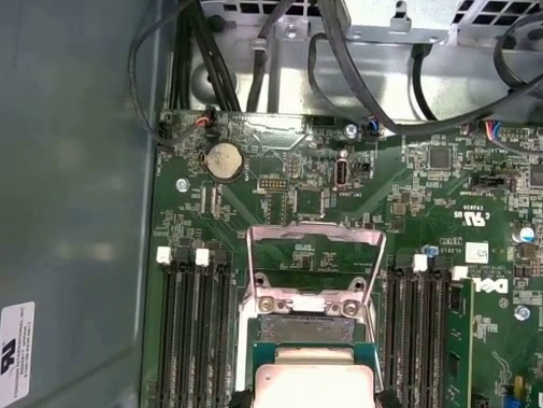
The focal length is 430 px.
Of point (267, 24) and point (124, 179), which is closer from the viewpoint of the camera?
point (124, 179)

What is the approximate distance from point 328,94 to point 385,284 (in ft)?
0.390

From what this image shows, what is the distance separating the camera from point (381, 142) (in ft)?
0.803

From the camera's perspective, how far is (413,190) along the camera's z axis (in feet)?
0.789

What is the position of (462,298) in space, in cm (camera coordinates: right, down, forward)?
(9.7, 4.8, 20.8)

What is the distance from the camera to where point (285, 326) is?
0.230 metres

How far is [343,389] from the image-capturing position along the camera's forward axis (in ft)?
0.472

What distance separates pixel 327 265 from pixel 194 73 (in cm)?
14.3

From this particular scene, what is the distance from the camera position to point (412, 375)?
225 millimetres

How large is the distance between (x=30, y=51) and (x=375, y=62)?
0.635 ft

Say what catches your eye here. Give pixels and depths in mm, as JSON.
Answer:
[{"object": "green motherboard", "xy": [453, 197], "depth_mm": 239}]

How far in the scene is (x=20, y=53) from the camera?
12.9cm

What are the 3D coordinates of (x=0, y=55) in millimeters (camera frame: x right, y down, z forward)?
(-72, -39, 118)

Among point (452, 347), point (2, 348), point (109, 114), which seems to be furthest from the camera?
point (452, 347)

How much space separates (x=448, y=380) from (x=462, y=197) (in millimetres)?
101

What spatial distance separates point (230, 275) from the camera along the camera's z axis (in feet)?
0.778

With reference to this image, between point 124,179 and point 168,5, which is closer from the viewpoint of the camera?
point 124,179

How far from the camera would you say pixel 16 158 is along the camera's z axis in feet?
0.421
